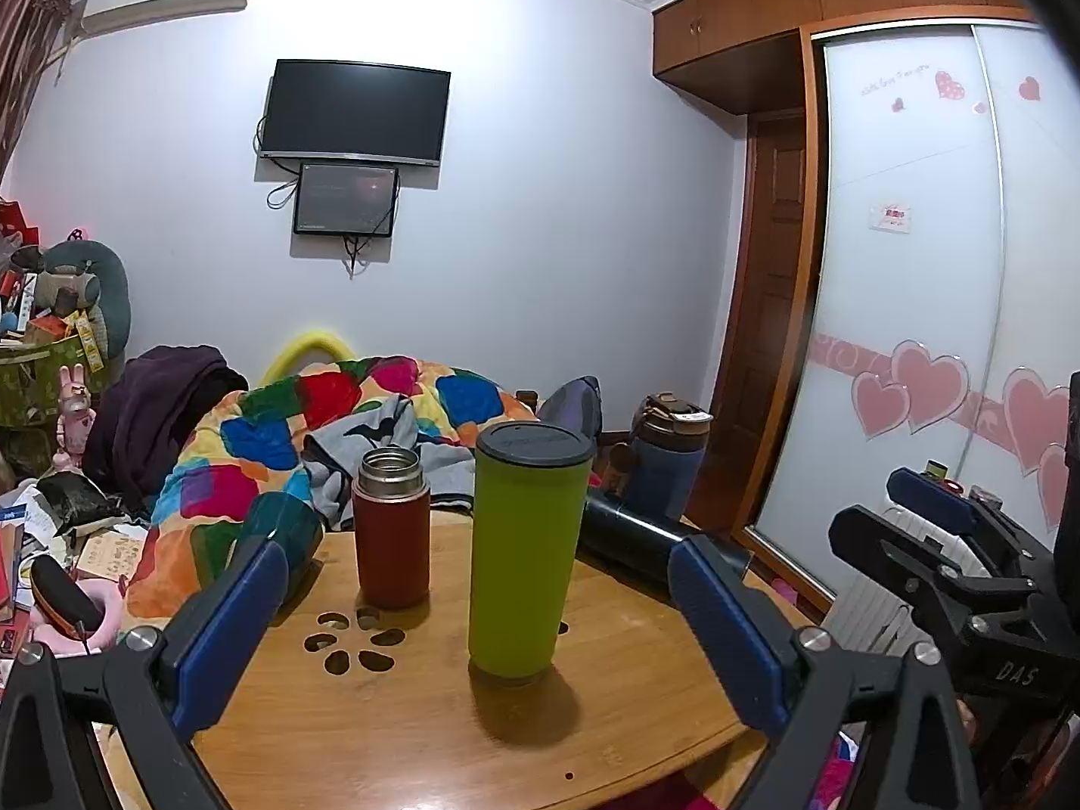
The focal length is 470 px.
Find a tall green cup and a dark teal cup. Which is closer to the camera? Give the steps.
Tall green cup: at (526, 553), depth ≈ 24.8 cm
Dark teal cup: at (282, 525), depth ≈ 35.8 cm
Compare the depths: 24.8 < 35.8
Closer to the camera: tall green cup
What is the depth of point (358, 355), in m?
1.99
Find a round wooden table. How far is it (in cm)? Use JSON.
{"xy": [448, 766], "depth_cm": 22.2}
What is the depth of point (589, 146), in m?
1.95
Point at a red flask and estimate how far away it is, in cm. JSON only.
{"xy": [392, 529], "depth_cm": 33.5}
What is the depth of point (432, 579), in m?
0.41
